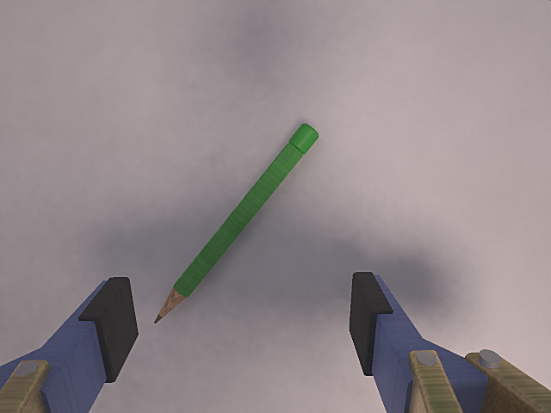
Seen from the camera, the pencil near (240, 216) lies at a depth of 161 mm.
From the viewpoint of this photo, the surface at (225, 287) is 168 mm away.
The image puts the surface at (528, 27) at a depth of 145 mm.
Comparing the surface at (546, 90) with the surface at (141, 183), the object at greater depth is the surface at (141, 183).
